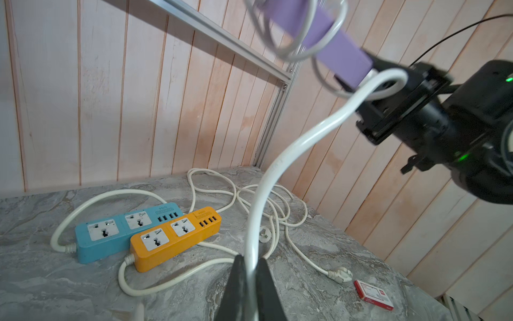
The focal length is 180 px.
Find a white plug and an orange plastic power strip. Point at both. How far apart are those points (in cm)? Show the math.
White plug: pixel (341, 275), depth ≈ 39.3 cm
Orange plastic power strip: pixel (159, 243), depth ≈ 29.0 cm
Difference across the image ≈ 36.1 cm
Depth difference = 39.3 - 29.0 = 10.3 cm
Straight-line distance = √(difference across the image² + depth difference²) = √(36.1² + 10.3²) = 37.5 cm
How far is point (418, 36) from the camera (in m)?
0.51
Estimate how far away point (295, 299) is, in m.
0.33
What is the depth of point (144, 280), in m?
0.27
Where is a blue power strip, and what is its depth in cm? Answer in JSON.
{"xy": [104, 235], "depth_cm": 27.9}
